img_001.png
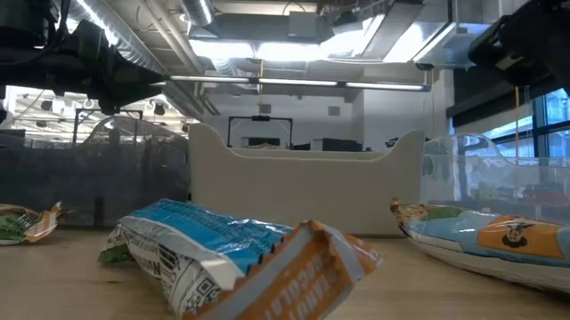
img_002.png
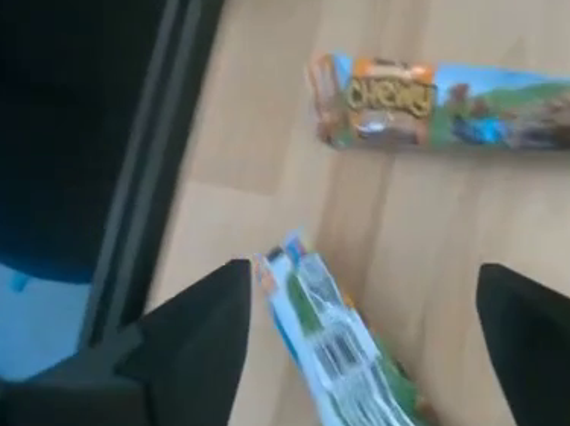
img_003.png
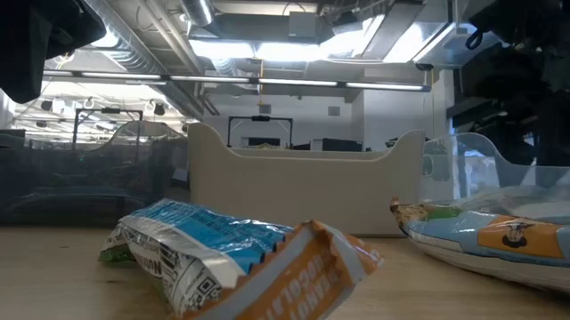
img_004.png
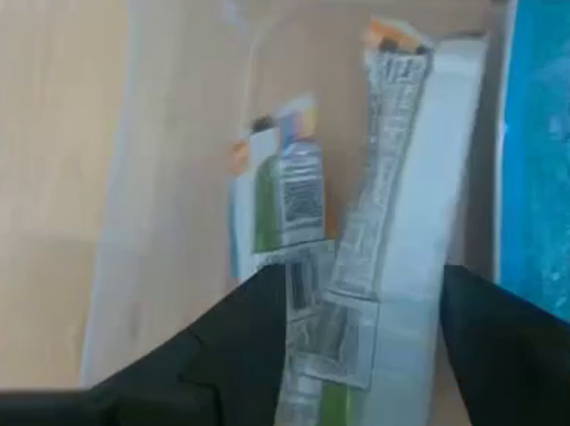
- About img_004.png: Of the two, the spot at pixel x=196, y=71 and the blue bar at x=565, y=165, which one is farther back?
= spot at pixel x=196, y=71
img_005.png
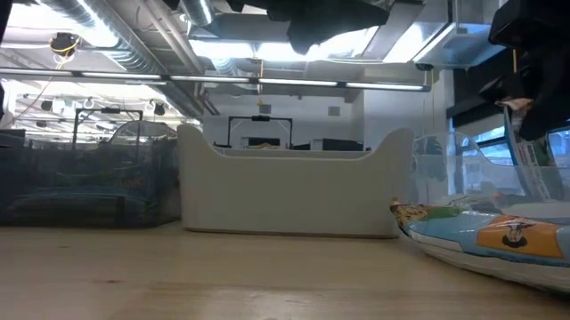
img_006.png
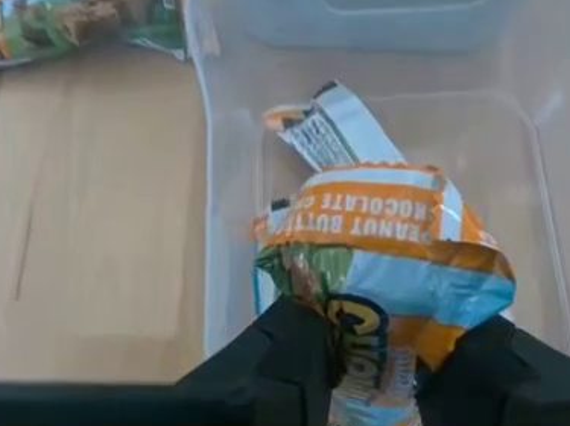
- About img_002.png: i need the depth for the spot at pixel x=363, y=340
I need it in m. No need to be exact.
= 0.18
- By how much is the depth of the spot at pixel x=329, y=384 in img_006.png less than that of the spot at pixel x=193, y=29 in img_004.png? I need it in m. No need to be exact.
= 0.08
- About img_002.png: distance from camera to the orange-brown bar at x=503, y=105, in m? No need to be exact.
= 0.16
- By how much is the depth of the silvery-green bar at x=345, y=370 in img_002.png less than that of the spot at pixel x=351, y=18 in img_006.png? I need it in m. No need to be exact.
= 0.03
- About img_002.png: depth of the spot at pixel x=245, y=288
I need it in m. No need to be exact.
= 0.10
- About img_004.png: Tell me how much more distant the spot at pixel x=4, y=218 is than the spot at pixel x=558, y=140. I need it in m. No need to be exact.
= 0.06
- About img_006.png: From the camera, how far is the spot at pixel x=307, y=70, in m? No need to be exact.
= 0.22
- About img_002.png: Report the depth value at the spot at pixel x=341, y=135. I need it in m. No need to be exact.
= 0.20
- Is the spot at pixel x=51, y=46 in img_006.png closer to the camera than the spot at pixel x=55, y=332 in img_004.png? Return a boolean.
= False
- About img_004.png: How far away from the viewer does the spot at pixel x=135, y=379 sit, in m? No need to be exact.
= 0.06
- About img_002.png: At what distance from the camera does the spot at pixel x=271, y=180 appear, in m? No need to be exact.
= 0.21
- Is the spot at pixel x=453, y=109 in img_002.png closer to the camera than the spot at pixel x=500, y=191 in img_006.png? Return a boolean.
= True
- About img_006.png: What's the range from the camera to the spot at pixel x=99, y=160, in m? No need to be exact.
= 0.22
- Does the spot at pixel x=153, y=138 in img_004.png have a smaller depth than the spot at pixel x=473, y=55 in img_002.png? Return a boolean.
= True
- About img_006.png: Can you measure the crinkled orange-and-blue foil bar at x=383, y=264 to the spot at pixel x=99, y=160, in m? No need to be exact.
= 0.17
